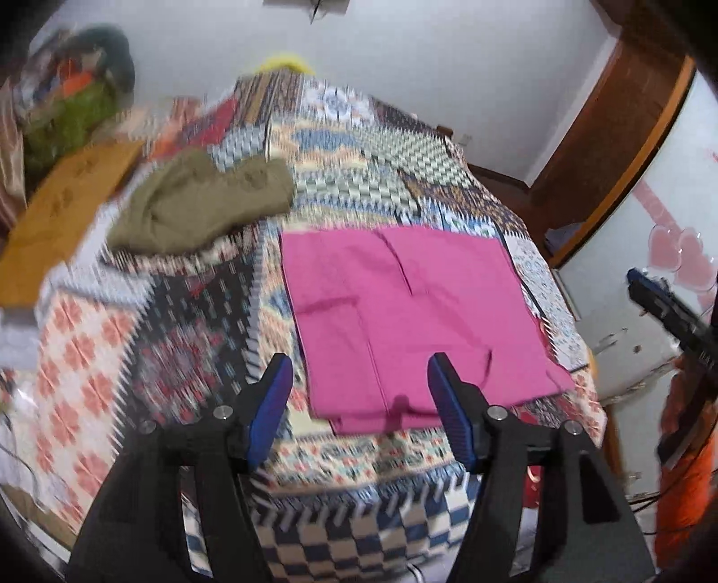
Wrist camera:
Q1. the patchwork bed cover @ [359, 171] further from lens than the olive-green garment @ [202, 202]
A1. Yes

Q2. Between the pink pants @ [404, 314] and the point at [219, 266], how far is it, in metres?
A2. About 0.194 m

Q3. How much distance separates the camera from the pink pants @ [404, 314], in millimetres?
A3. About 213 mm

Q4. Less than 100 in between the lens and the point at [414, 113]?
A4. Yes

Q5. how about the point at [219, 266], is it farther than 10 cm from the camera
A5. Yes

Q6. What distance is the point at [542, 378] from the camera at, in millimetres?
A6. About 219 mm

